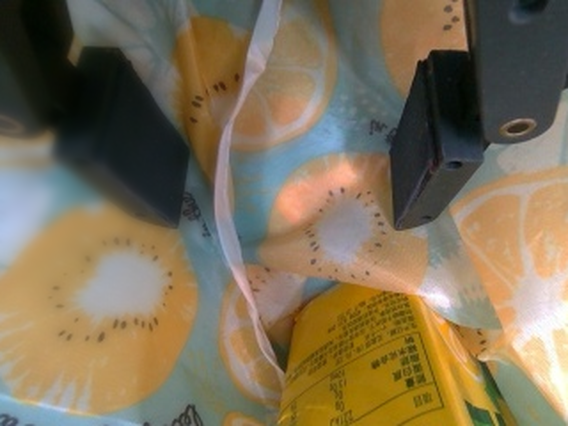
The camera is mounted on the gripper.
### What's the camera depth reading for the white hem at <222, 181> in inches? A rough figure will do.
4 in

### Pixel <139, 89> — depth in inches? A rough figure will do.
3 in

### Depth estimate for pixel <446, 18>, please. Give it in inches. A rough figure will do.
3 in

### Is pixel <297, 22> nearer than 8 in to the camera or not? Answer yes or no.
Yes

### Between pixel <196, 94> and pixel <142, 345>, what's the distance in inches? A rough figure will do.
3 in

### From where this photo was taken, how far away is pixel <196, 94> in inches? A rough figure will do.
4 in

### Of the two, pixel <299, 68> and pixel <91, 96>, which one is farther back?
Pixel <299, 68>

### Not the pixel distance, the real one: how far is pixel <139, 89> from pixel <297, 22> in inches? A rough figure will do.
2 in

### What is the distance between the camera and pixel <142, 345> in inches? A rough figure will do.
4 in

